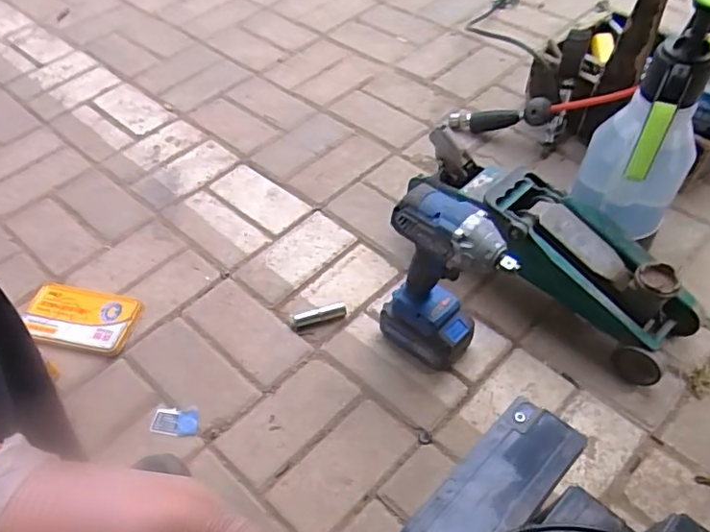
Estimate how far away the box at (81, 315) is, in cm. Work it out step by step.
Edges: (22, 309), (132, 330)
True span across the view ≈ 16.6 cm
Apparent span = sqrt((132 - 22)^2 + (330 - 309)^2) = 112 px
Focal length ≈ 550 px
Distance from the camera = focal length * true span / apparent span = 550 * 16.6 / 112 = 81.5 cm
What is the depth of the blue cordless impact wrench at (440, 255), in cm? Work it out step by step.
Edges: (477, 205), (390, 342)
True span across the view ≈ 19.6 cm
Apparent span = sqrt((477 - 390)^2 + (342 - 205)^2) = 162 px
Distance from the camera = focal length * true span / apparent span = 550 * 19.6 / 162 = 66.5 cm
